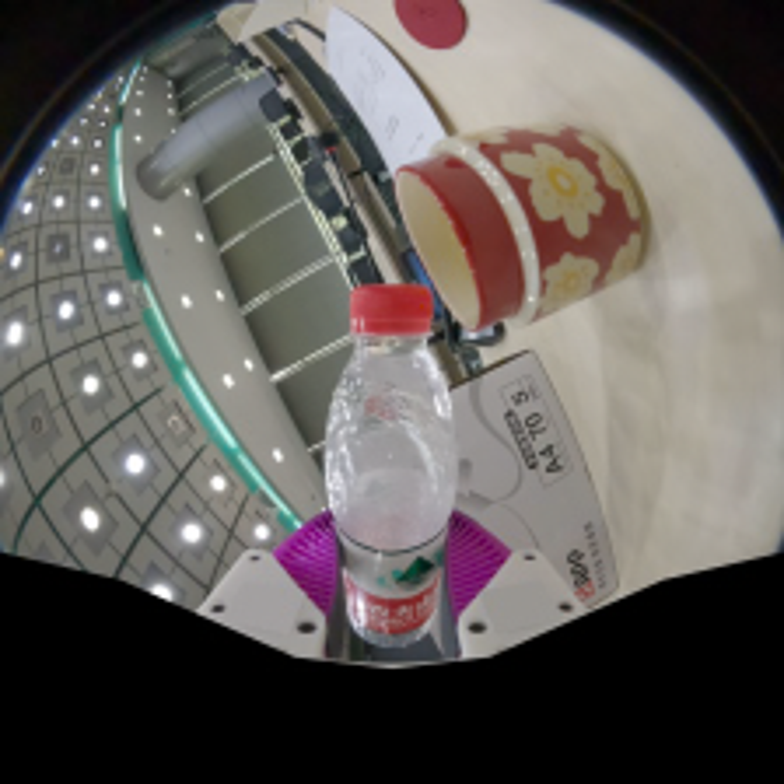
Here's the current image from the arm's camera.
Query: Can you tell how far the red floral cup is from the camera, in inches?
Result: 3.0 inches.
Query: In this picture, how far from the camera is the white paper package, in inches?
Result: 10.3 inches.
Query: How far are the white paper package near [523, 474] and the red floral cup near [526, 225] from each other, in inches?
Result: 9.4 inches.
